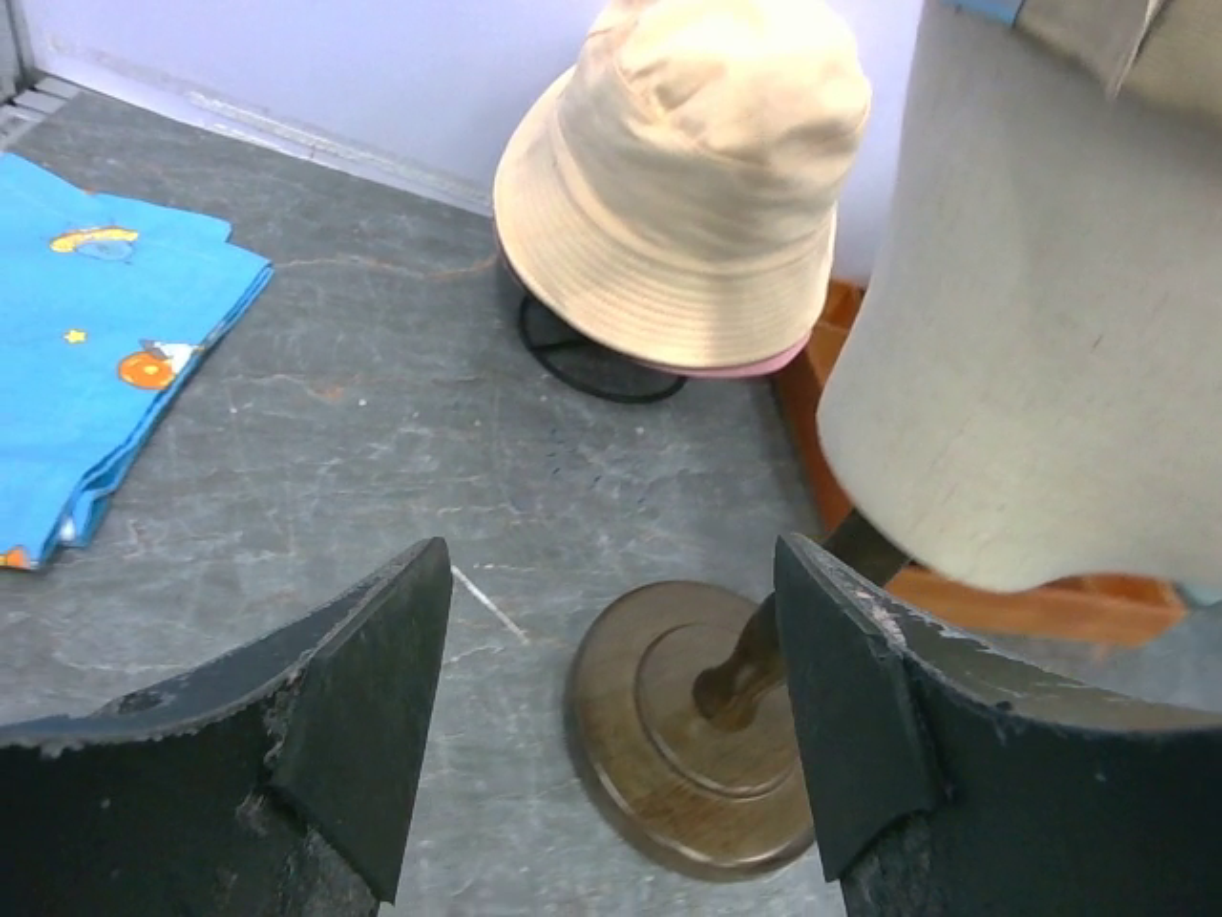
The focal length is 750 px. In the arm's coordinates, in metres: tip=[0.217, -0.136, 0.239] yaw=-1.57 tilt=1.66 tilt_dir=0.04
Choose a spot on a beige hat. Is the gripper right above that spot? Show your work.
Beige hat: at (669, 180)
Spot straight below the gripper: (410, 882)
Gap right in the image: about 0.051 m
Gap up in the image: about 0.307 m
Image right, in the arm's axes = (cos(yaw), sin(yaw)) = (cos(-1.57), sin(-1.57)) = (0.001, -1.000)
Image up, in the arm's axes = (-sin(yaw), cos(yaw)) = (1.000, 0.001)
Move = gap right * image right + gap up * image up = 0.051 * (0.001, -1.000) + 0.307 * (1.000, 0.001) = (0.307, -0.051) m
Target = tip + move = (0.217, -0.136) + (0.307, -0.051) = (0.524, -0.187) m
Distance to move = sqrt(0.307^2 + (-0.051)^2) = 0.311 m
Lined up (within 0.02 m)? 0.311 >= 0.02, so no
